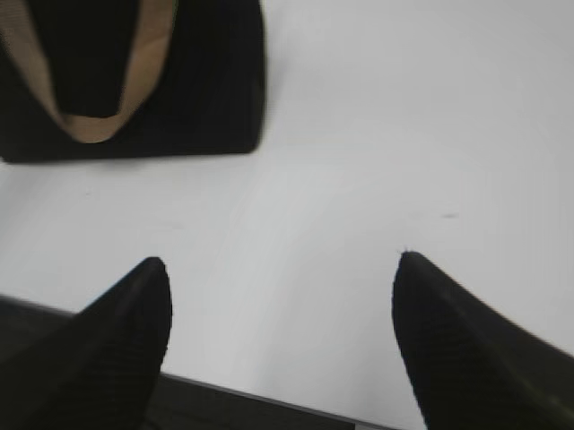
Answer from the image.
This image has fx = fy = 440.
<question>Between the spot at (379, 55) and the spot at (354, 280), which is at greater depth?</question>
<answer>the spot at (379, 55)</answer>
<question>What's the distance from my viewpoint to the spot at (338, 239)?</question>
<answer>15.0 in</answer>
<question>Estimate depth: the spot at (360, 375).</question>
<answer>12.5 in</answer>
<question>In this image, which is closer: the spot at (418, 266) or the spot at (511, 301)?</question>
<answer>the spot at (418, 266)</answer>
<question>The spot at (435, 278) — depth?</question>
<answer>4.0 in</answer>
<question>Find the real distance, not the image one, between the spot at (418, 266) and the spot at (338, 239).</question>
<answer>10.7 in</answer>
